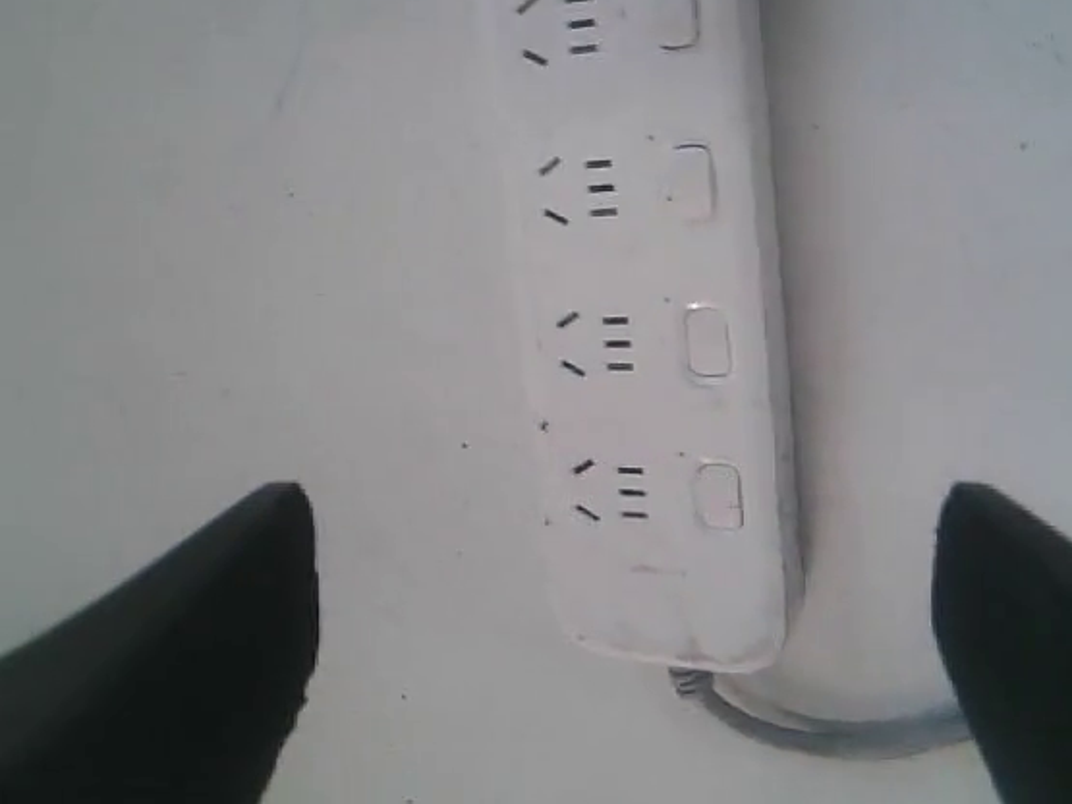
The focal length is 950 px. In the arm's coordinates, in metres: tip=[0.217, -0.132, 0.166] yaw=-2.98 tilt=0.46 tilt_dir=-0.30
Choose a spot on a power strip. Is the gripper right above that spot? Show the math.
Power strip: pixel (620, 10)
Where the gripper would land: (851, 335)
Error right in the picture ≈ -0.052 m
Error up in the picture ≈ 0.083 m
Picture right, in the arm's axes = (cos(yaw), sin(yaw)) = (cos(-2.98), sin(-2.98)) = (-0.987, -0.161)
Picture up, in the arm's axes = (-sin(yaw), cos(yaw)) = (0.161, -0.987)
Move = error right × picture right + error up × picture up = -0.052 × (-0.987, -0.161) + 0.083 × (0.161, -0.987) = (0.065, -0.074) m
Target = tip + move = (0.217, -0.132) + (0.065, -0.074) = (0.282, -0.206) m
Distance to move = √(0.065² + (-0.074)²) = 0.098 m
Lined up (within 0.02 m)? 0.098 ≥ 0.02, so no
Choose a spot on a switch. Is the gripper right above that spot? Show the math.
Switch: pixel (719, 486)
Where the gripper would land: (851, 335)
Error right in the picture ≈ -0.026 m
Error up in the picture ≈ -0.035 m
Picture right, in the arm's axes = (cos(yaw), sin(yaw)) = (cos(-2.98), sin(-2.98)) = (-0.987, -0.161)
Picture up, in the arm's axes = (-sin(yaw), cos(yaw)) = (0.161, -0.987)
Move = error right × picture right + error up × picture up = -0.026 × (-0.987, -0.161) + (-0.035) × (0.161, -0.987) = (0.020, 0.039) m
Target = tip + move = (0.217, -0.132) + (0.020, 0.039) = (0.237, -0.093) m
Distance to move = √(0.020² + 0.039²) = 0.044 m
Lined up (within 0.02 m)? 0.044 ≥ 0.02, so no
